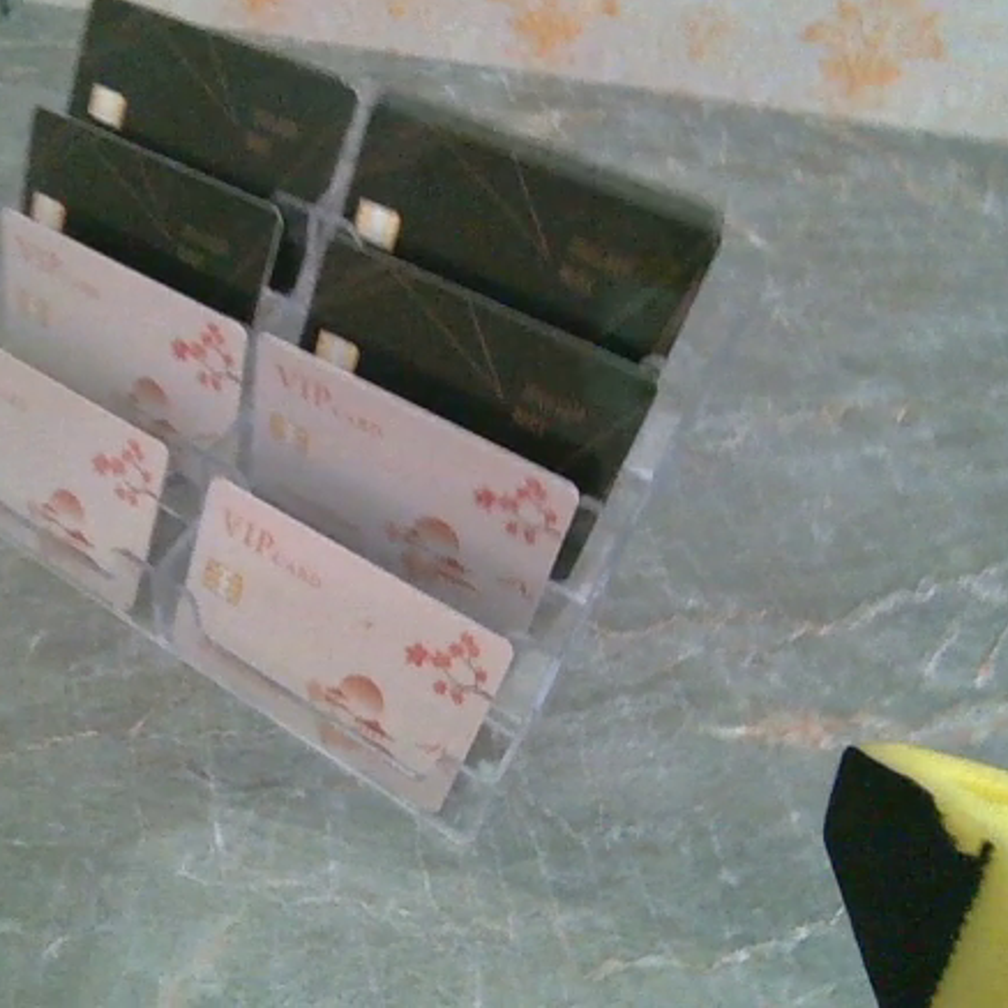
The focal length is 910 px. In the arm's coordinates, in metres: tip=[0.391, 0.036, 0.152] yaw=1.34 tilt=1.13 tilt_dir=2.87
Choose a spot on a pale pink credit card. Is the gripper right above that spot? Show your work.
Pale pink credit card: at (128, 340)
Spot straight below the gripper: (346, 1000)
Offset right in the image ≈ -0.064 m
Offset up in the image ≈ 0.149 m
Image right, in the arm's axes = (cos(yaw), sin(yaw)) = (cos(1.34), sin(1.34)) = (0.229, 0.973)
Image up, in the arm's axes = (-sin(yaw), cos(yaw)) = (-0.973, 0.229)
Move = offset right × image right + offset up × image up = -0.064 × (0.229, 0.973) + 0.149 × (-0.973, 0.229) = (-0.160, -0.028) m
Goal = tip + move = (0.391, 0.036) + (-0.160, -0.028) = (0.231, 0.008) m
Length of the move = √((-0.160)² + (-0.028)²) = 0.162 m
Lined up (within 0.02 m)? 0.162 ≥ 0.02, so no
